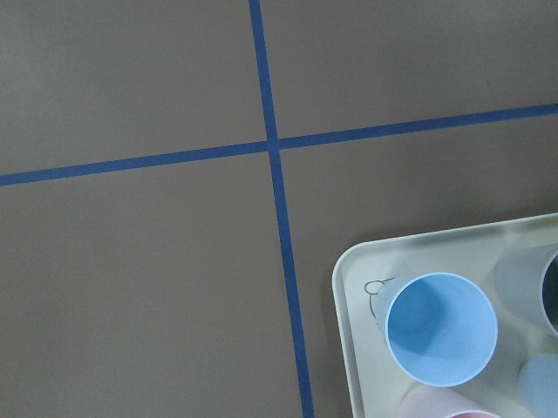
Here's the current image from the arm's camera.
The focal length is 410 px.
The distance from the camera to the blue cup at [440, 329] is 13.2 inches.
The spot at [407, 30] lies at roughly 14.8 inches from the camera.
Going straight from the spot at [204, 91] to the spot at [407, 30] covers 7.7 inches.
Relative to the camera, the spot at [89, 335] sits at a depth of 13.9 inches.
